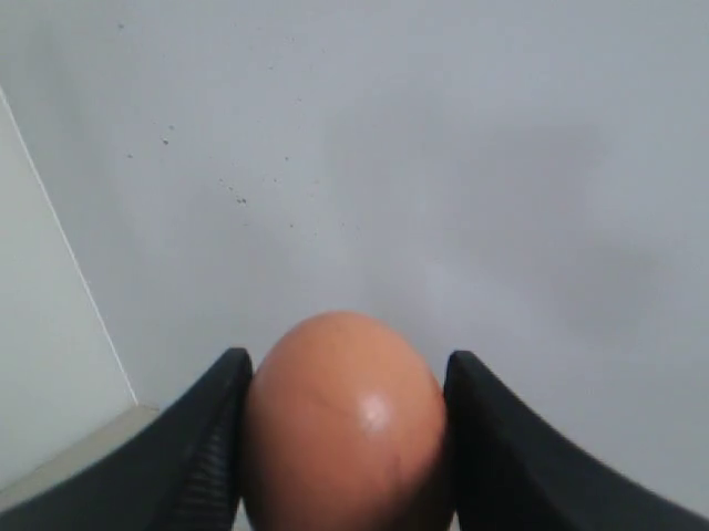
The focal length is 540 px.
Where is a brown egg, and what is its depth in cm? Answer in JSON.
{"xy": [346, 441], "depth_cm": 9.3}
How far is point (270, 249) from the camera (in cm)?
58.2
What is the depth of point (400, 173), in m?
0.439
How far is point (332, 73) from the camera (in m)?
0.444
